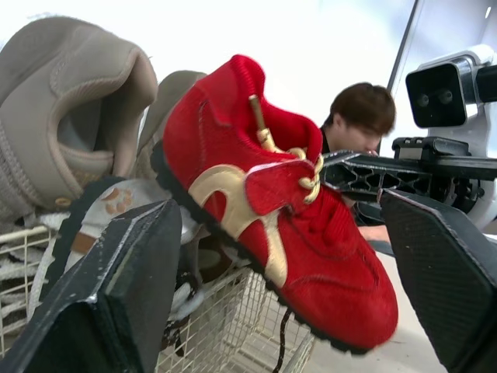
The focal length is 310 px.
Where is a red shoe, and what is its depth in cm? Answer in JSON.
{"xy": [258, 194], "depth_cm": 13.4}
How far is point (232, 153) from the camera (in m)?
0.136
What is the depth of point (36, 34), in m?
0.160
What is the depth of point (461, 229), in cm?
6.7
